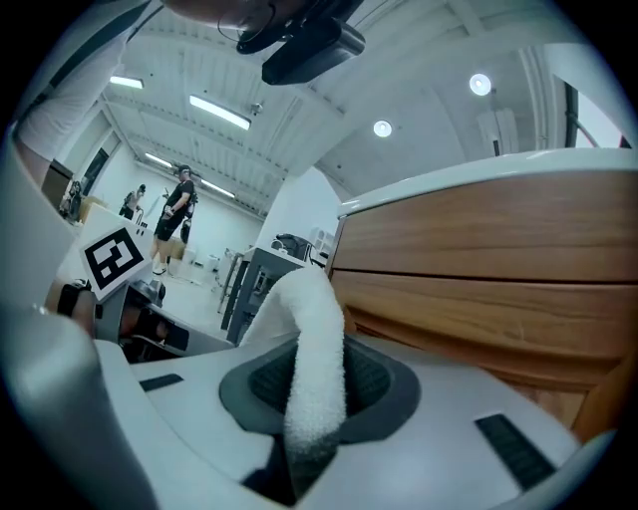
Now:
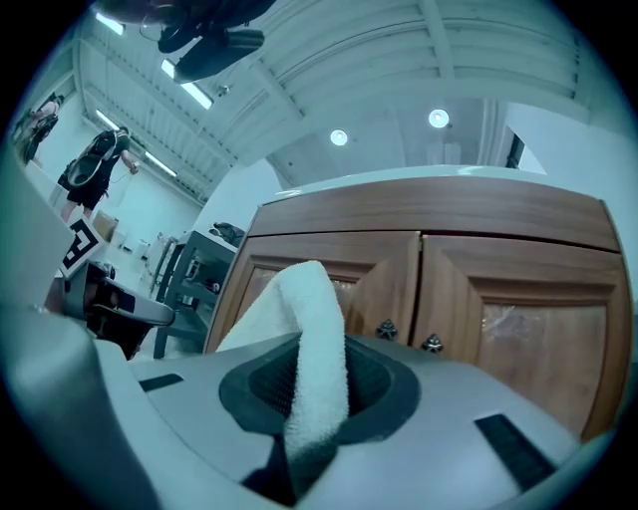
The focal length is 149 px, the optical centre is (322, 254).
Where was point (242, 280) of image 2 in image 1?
hidden
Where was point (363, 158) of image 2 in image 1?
[413, 145]
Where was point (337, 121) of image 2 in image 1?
[377, 111]
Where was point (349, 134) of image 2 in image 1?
[392, 123]
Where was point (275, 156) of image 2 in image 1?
[323, 162]
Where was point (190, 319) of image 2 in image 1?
hidden
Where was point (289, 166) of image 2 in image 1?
[338, 169]
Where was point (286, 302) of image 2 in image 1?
moved
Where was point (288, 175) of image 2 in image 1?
[339, 179]
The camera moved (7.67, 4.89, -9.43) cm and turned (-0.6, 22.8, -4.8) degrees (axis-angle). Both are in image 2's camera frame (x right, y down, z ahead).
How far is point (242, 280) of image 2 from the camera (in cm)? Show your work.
In image 1: hidden, so can't triangulate
Depth ≈ 22.2 cm
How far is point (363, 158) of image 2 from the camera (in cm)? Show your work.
In image 1: (413, 145)
Lens distortion: too large to triangulate
Depth ≈ 525.6 cm
